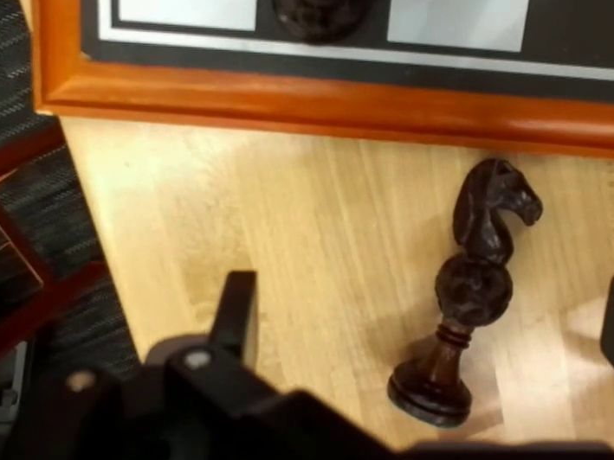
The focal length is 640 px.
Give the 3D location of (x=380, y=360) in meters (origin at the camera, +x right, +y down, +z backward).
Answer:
(0.028, 0.049, -0.240)

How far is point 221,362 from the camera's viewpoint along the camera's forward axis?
11.4cm

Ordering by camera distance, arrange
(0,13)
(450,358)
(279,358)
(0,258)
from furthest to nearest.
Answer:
1. (0,258)
2. (0,13)
3. (279,358)
4. (450,358)

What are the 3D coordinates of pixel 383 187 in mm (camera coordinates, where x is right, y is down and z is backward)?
(27, -15, -221)

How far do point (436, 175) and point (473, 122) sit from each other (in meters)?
0.025

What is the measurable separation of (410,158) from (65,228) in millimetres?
1199

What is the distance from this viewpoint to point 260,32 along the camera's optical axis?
189mm

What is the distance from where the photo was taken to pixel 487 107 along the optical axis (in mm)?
197

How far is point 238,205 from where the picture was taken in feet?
0.738

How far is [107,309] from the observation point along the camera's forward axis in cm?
132.8

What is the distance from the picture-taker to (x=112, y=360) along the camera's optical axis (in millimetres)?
1361

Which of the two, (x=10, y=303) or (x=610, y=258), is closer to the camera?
(x=610, y=258)

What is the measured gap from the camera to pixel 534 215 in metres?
0.204

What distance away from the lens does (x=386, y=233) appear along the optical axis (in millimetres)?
226

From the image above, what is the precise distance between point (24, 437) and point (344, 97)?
13.8cm

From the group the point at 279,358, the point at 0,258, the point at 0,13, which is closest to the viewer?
the point at 279,358

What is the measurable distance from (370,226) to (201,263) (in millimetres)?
63

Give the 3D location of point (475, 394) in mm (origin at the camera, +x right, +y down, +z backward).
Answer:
(65, 63, -243)

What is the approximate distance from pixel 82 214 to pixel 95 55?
1163 mm

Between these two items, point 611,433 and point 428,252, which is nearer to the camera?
point 428,252

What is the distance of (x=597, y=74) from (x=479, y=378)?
0.386ft

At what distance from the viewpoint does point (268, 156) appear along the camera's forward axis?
22.0 centimetres

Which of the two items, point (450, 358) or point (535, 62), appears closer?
point (535, 62)
